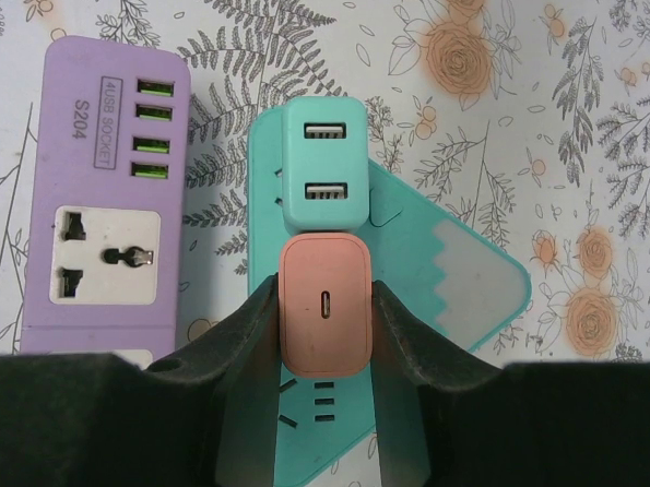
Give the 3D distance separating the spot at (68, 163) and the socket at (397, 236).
I'd say 123 millimeters.
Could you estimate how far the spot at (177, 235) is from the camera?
159 millimeters.
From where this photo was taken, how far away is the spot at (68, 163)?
The depth is 149 millimeters.
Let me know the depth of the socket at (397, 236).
The camera is 173 millimeters from the socket at (397, 236).
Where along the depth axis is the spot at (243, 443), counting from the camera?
83 millimeters from the camera.
